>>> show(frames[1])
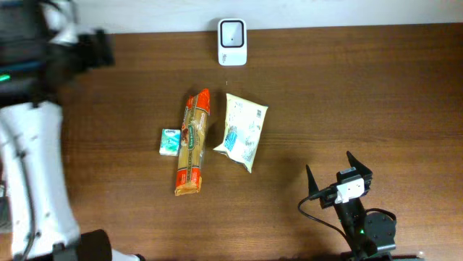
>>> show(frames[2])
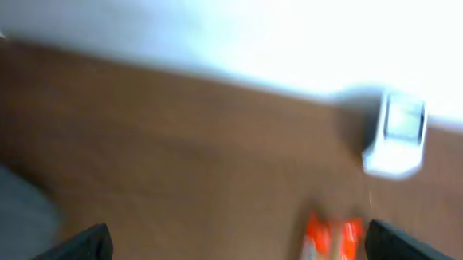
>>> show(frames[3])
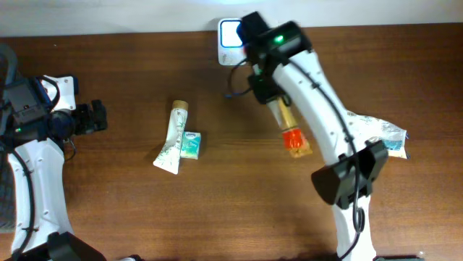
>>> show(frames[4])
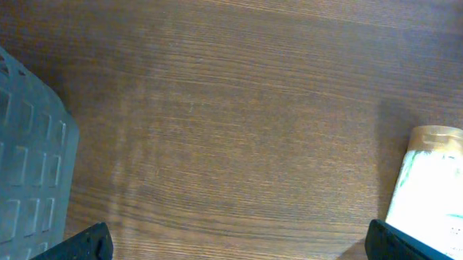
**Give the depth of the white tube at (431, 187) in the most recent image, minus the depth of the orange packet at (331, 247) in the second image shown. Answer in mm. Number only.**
-146

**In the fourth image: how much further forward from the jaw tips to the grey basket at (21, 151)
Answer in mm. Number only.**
96

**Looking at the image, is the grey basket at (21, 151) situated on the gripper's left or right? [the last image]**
left

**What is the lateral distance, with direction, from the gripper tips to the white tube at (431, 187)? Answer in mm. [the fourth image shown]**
right by 190

